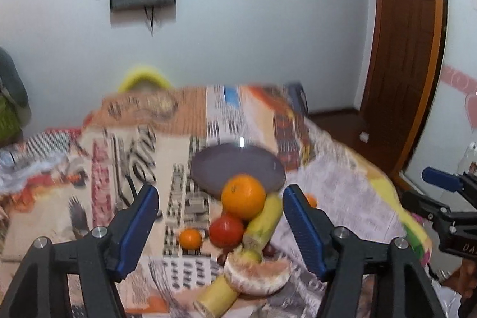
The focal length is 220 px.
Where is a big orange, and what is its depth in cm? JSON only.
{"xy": [243, 196], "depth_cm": 30.3}
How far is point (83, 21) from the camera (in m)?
1.04
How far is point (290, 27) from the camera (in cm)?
149.6
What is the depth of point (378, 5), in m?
1.49
